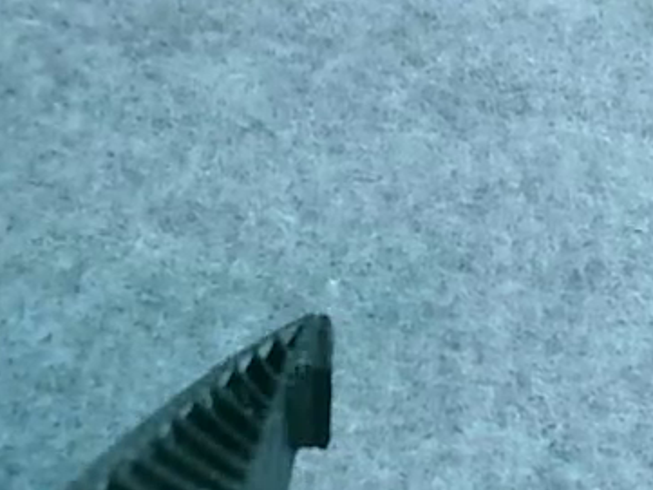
Relative to the camera, the spot at pixel (85,138) sits at a depth of 17.0 centimeters.
The depth of the spot at pixel (485,241) is 17.6 centimeters.
The segment joining the spot at pixel (85,138) and the spot at pixel (485,241) has a length of 8.6 centimeters.
Of the spot at pixel (583,268) and the spot at pixel (2,357), the camera is farther from the spot at pixel (583,268).
Of the spot at pixel (610,80) and the spot at pixel (306,456), the camera is farther from the spot at pixel (610,80).
The distance between the lens and the spot at pixel (241,290) is 16.4 centimeters.
